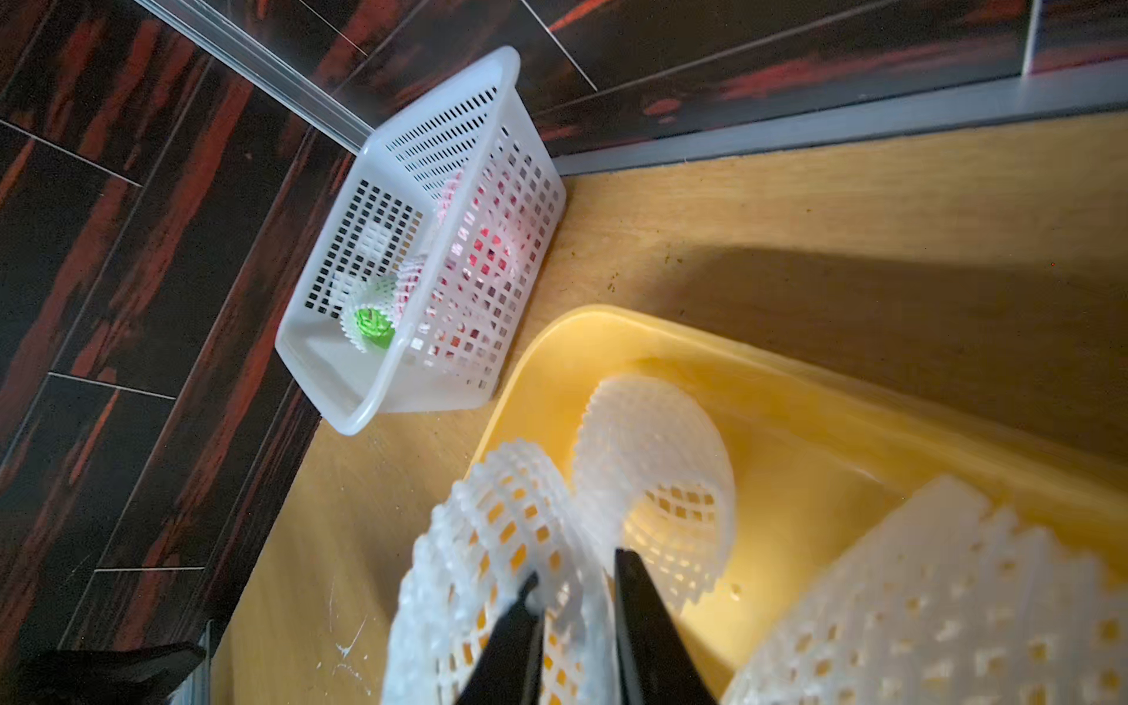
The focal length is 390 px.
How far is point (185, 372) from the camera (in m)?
0.542
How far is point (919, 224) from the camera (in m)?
0.172
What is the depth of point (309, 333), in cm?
46.2
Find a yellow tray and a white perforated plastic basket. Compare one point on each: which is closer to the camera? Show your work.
Yellow tray: at (836, 446), depth ≈ 15.6 cm
White perforated plastic basket: at (440, 136), depth ≈ 39.2 cm
Depths: 15.6 < 39.2
Answer: yellow tray
